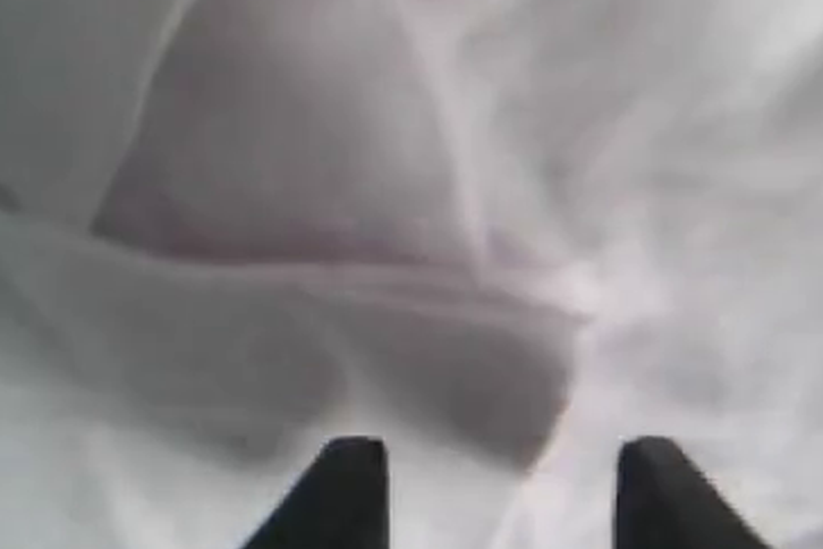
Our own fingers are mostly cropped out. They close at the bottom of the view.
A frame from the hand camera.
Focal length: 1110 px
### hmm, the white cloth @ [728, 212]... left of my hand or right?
Relative to the end effector, the white cloth @ [728, 212] falls on the right.

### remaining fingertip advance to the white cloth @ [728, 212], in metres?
The approach depth from the fingertips to the white cloth @ [728, 212] is about 0.014 metres.

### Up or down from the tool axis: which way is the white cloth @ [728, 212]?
In the gripper's frame, pointing straight at the white cloth @ [728, 212] requires the gripper to move up.

